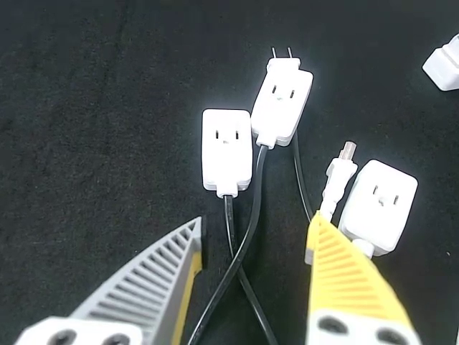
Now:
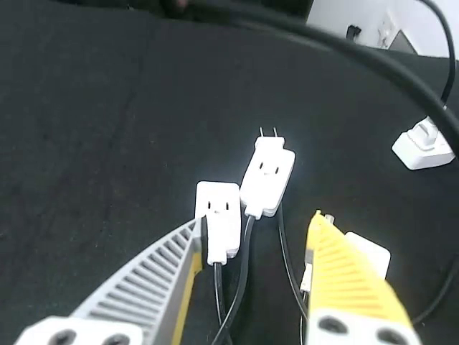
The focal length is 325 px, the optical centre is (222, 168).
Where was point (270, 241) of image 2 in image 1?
[284, 172]
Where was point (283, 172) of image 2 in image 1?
[299, 96]
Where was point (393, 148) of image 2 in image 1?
[424, 67]
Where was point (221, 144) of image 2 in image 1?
[229, 68]
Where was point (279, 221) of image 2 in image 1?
[294, 150]
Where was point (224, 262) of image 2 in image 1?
[235, 195]
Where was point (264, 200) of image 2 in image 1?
[277, 128]
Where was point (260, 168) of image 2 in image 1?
[273, 92]
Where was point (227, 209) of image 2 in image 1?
[237, 138]
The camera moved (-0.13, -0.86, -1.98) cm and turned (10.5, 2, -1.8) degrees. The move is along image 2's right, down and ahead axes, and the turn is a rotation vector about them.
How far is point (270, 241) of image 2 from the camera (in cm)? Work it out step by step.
In image 1: (284, 172)
Lens distortion: small
Without the rotation = (284, 172) rotated by (-10.5, -2, 1.8) degrees = (272, 234)
Parallax in y = 234 - 241 = -7 px, too small to triangulate
Estimated depth ≈ 22.3 cm
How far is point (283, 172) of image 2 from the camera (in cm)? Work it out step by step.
In image 1: (299, 96)
Lens distortion: small
Without the rotation = (299, 96) rotated by (-10.5, -2, 1.8) degrees = (287, 159)
Parallax in y = 159 - 172 = -13 px
Pixels from centre = 159 - 168 = -9 px
Depth = (focal length · move down - pixels from centre · move ahead) / parallax = (325 · (-0.86) - (-9) · (-1.98)) / (-13) = (-279.5 - 17.82) / (-13) = -297.32 / (-13) = 22.9 cm
